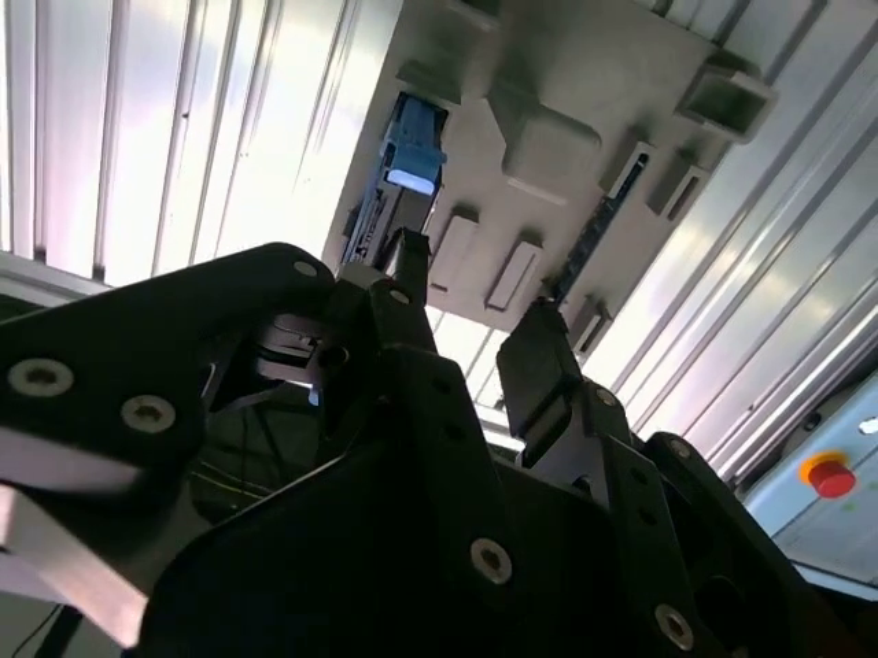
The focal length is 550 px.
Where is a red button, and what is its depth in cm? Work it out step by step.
Location: (830, 479)
Endpoints: (817, 493), (844, 466)
Size in the image = √((844 - 817)² + (493 - 466)²) = 38 px
Actual size ≈ 2.9 cm
Distance from the camera = focal length · actual size / size in the image = 550 · 2.9 / 38 = 42.0 cm
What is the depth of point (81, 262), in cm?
38.4
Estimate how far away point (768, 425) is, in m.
0.463
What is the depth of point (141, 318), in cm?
7.7
